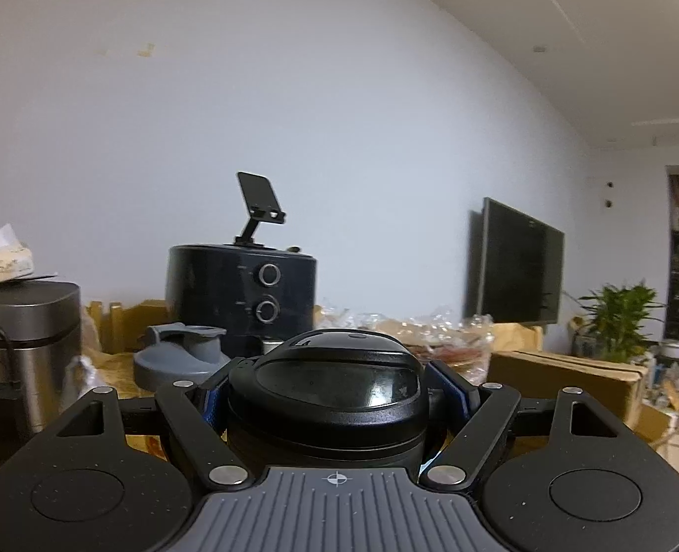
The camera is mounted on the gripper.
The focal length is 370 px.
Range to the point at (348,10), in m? 1.139
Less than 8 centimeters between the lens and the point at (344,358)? nope
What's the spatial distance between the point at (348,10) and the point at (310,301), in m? 1.166
